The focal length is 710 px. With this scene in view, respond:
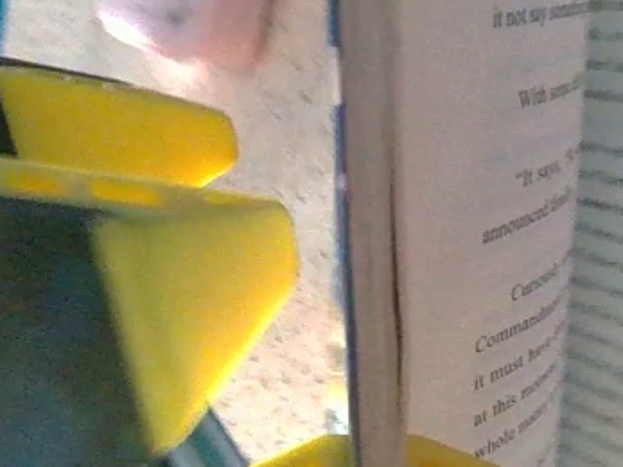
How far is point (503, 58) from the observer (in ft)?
0.395

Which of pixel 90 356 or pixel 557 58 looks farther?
pixel 557 58

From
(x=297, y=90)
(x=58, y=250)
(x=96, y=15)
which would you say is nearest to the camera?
(x=58, y=250)

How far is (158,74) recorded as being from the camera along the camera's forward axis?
0.325m

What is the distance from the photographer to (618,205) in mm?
160

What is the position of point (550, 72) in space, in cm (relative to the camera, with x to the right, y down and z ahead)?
(4.7, -3.2, 13.5)

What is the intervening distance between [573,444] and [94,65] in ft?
1.010

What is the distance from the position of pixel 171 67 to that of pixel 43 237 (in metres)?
0.246

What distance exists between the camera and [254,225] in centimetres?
10.5

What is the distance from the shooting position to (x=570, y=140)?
14.6 cm

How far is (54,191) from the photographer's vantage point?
95 mm

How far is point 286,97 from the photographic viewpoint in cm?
25.5

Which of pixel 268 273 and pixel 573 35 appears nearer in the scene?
pixel 268 273

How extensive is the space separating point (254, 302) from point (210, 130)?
10.0cm

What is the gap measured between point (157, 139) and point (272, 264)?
95mm

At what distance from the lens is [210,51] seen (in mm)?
254

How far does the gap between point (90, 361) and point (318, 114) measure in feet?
0.539

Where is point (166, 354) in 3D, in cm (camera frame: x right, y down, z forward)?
(-1.9, 1.6, 9.3)

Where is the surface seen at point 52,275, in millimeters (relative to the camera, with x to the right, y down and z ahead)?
(-30, 5, 85)

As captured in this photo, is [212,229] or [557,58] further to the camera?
[557,58]

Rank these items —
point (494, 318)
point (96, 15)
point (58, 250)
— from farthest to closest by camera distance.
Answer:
point (96, 15)
point (494, 318)
point (58, 250)

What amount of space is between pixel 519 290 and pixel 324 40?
5.09 inches

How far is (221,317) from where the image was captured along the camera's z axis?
101 mm
